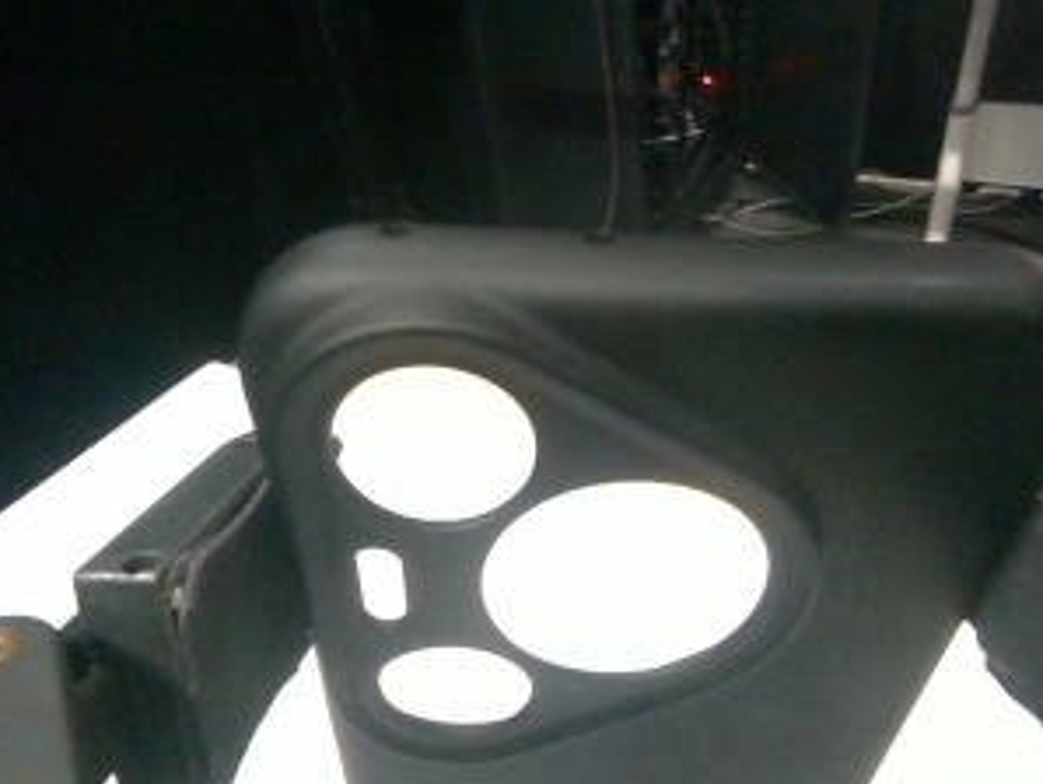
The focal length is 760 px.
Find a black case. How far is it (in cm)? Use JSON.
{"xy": [838, 379], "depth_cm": 6.9}
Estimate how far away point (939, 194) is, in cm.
146.5
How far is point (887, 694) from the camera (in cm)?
8.9
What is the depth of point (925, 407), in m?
0.070
